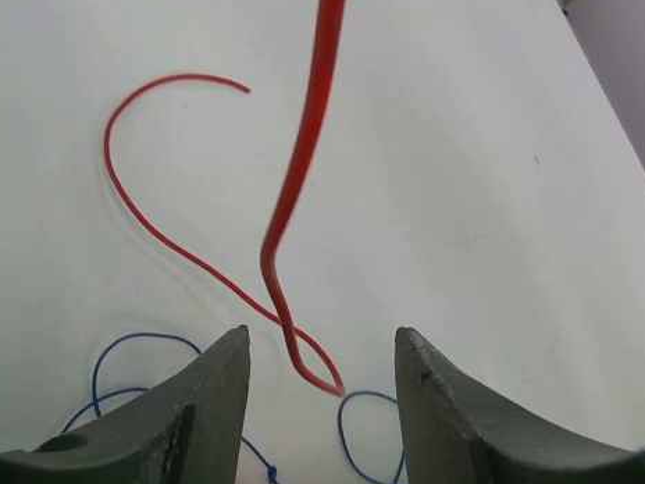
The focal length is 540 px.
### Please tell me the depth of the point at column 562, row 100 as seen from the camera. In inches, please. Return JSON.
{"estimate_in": 22.6}

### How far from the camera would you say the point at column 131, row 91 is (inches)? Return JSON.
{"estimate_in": 13.6}

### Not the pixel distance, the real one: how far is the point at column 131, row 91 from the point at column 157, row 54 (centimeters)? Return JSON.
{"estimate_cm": 3.7}

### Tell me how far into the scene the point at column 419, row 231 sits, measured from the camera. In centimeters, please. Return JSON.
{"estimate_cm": 40.2}

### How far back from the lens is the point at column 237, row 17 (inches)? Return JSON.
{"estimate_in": 16.2}

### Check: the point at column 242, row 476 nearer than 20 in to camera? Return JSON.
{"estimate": true}

